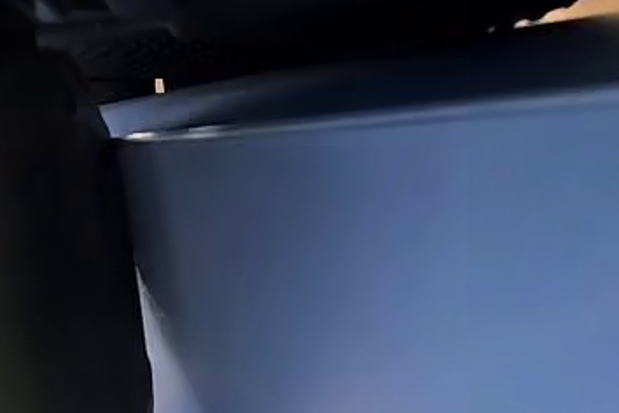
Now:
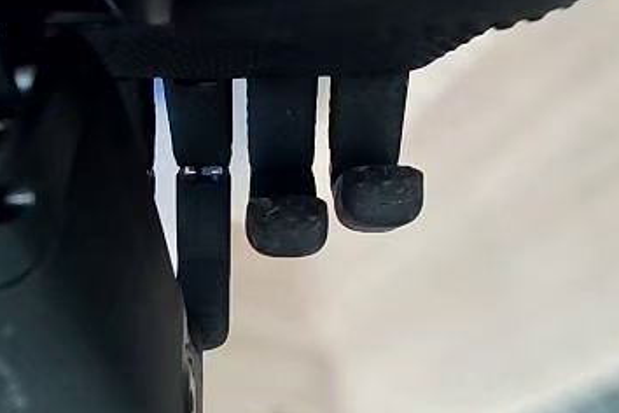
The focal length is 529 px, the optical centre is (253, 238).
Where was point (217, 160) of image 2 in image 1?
moved
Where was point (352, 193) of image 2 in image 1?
moved
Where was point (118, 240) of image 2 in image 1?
on the gripper
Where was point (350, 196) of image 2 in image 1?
moved
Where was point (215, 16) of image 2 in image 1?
on the gripper
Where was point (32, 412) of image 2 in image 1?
on the gripper
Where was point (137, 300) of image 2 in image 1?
on the gripper
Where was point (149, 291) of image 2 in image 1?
on the gripper
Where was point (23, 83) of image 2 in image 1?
on the gripper
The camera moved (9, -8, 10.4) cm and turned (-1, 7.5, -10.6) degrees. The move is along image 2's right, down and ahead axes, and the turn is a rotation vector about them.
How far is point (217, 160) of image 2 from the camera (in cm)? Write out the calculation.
Match in image 1: it moved, so can't triangulate
Depth by eye ~ 13.7 cm
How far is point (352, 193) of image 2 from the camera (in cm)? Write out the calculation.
Match in image 1: it moved, so can't triangulate
Depth by eye ~ 13.3 cm
